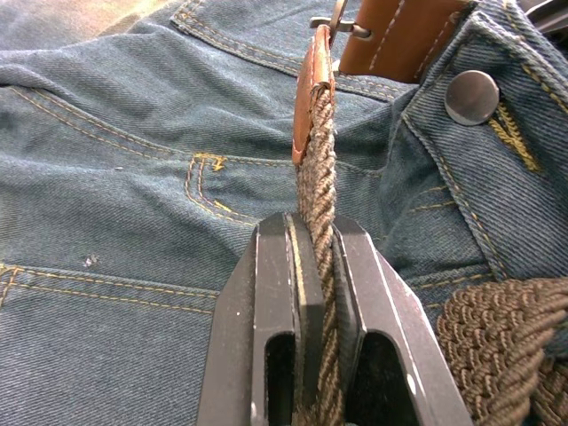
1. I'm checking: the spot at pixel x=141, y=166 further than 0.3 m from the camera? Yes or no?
no
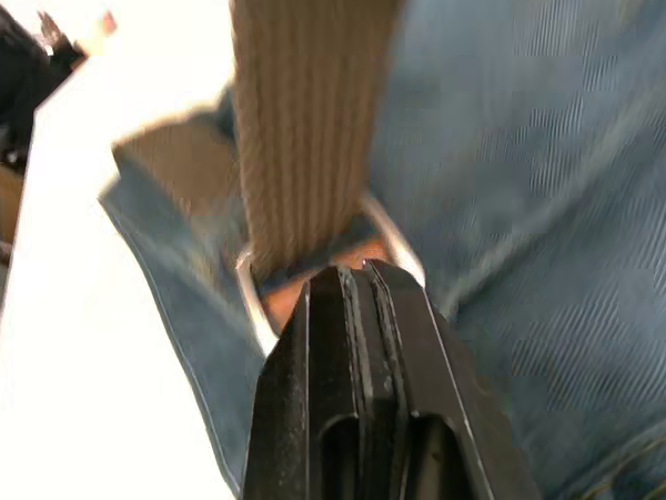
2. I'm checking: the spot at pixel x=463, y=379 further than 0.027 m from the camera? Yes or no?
yes
